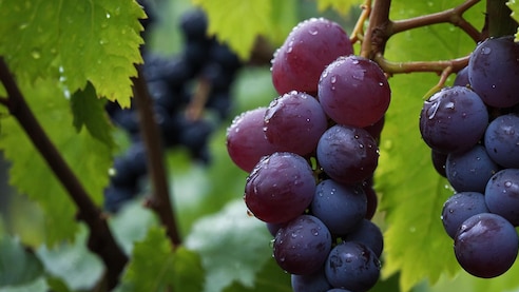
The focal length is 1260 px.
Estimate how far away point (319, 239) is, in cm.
39.1
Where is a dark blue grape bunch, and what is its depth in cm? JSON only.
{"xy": [500, 150], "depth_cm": 38.9}
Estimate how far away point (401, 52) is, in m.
0.488
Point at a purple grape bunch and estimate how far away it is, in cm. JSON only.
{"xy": [318, 170], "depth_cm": 40.3}
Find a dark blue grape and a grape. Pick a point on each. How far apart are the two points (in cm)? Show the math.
Dark blue grape: at (453, 119), depth ≈ 39.0 cm
Grape: at (309, 54), depth ≈ 41.3 cm
Difference in the image plane ≈ 5.0 cm
Depth difference = 41.3 − 39.0 = 2.3 cm
Distance = √(difference in the image plane² + depth difference²) = √(5.0² + 2.3²) = 5.5 cm
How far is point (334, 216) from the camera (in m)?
0.393
